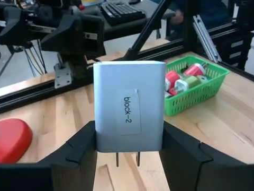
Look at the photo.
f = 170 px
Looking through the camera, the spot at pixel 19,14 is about 24 centimeters away.
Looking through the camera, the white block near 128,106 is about 9 centimeters away.
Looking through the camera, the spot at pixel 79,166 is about 6 centimeters away.
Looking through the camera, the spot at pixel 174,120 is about 34 centimeters away.
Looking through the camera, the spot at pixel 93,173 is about 9 centimeters away.
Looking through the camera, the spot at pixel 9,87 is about 57 centimeters away.
